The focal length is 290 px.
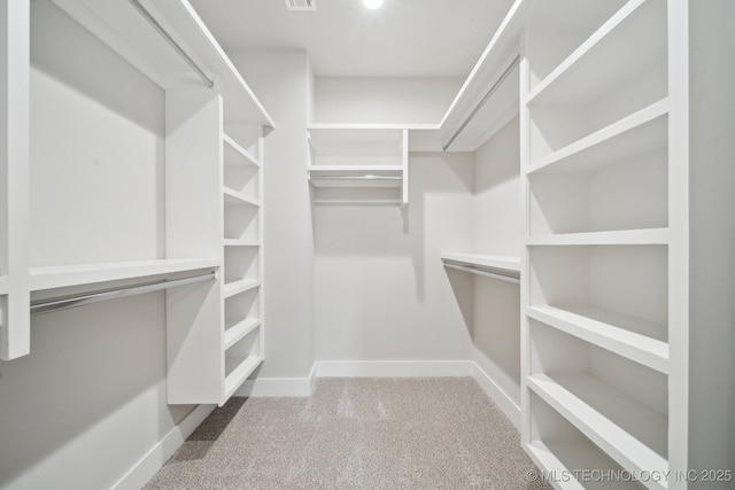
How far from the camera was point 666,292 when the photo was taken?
89 centimetres

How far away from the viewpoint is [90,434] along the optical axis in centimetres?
106

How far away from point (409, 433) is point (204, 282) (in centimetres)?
138

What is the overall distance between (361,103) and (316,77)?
429 mm

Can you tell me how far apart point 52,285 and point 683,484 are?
1432 millimetres

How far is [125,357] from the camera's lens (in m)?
1.21

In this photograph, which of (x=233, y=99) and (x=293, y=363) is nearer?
(x=233, y=99)

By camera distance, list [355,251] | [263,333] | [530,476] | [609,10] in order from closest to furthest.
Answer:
[609,10] → [530,476] → [263,333] → [355,251]

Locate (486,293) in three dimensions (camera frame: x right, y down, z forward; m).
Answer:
(0.90, 0.36, 2.19)

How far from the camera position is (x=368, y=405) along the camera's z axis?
1.93 meters

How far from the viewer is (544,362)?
112 cm

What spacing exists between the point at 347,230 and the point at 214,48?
1454 mm

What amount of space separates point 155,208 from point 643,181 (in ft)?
6.41

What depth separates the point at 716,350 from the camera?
600mm

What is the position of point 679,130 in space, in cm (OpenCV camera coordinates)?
(63, -23, 58)

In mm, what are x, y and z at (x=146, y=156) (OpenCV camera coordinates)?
(-1014, -406, 1329)

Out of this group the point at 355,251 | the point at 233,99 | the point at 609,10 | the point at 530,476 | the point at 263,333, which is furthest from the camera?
the point at 355,251

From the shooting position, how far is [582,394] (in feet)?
3.28

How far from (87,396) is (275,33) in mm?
2150

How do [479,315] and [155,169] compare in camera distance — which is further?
[479,315]

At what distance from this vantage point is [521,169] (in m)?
1.16

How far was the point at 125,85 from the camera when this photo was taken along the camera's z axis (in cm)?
121

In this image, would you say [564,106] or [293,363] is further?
[293,363]
